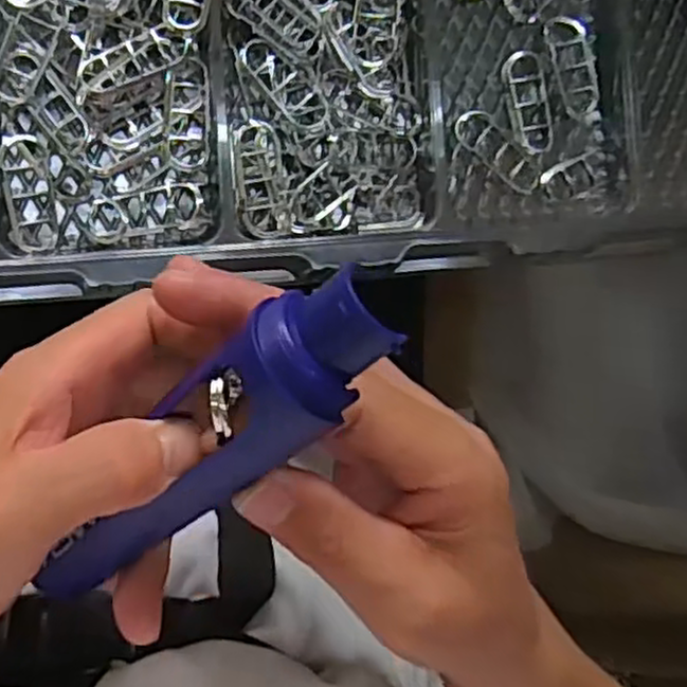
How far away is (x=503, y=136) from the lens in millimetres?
402

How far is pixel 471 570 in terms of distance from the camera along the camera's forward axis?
0.257 m

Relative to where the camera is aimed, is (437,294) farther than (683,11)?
Yes

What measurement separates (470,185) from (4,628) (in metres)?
0.294

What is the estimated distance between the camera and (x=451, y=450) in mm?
247

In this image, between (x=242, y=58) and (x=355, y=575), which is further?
(x=242, y=58)

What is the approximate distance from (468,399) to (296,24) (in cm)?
64.2

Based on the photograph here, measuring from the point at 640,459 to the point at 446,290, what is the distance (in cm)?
32.2

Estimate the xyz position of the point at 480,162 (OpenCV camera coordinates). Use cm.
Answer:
(6.9, -9.4, 40.1)

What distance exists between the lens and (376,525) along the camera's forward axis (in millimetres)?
252

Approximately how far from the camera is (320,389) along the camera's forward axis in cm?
20.7

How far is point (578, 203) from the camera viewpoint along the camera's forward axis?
1.373ft

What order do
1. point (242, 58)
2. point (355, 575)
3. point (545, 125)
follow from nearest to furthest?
point (355, 575) → point (242, 58) → point (545, 125)

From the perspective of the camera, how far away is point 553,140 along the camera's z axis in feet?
1.338

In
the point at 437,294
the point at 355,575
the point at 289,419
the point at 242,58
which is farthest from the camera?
the point at 437,294

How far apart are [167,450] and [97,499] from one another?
0.024 m

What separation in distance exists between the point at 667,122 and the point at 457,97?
0.397ft

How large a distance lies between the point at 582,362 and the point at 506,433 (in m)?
0.121

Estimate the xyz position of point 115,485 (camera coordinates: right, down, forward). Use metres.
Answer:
(-0.063, 0.038, 0.216)

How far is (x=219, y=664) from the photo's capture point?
0.312 m

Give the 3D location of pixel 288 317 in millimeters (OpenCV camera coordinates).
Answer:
(-15, -8, 210)

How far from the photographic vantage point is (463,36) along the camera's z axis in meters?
0.393

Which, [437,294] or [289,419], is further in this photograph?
[437,294]
